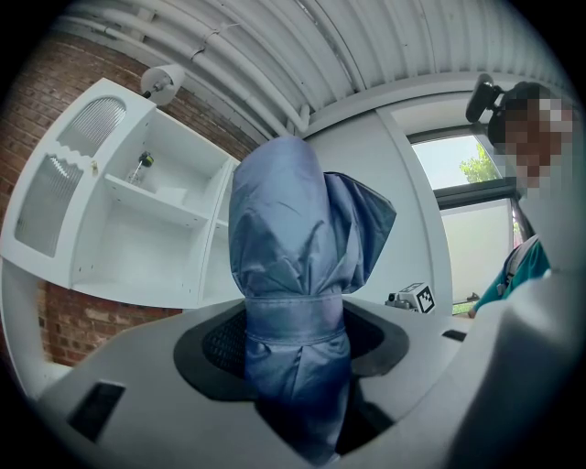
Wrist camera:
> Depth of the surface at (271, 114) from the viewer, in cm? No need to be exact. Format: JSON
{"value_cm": 87}
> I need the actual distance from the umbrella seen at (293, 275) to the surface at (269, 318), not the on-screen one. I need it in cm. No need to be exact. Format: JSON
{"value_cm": 3}
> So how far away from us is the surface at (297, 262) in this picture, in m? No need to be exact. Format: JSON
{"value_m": 0.08}
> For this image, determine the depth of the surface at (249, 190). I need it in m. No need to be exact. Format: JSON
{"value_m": 0.09}
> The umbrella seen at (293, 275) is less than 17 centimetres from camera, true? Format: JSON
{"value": true}
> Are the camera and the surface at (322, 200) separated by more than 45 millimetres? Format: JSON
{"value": true}
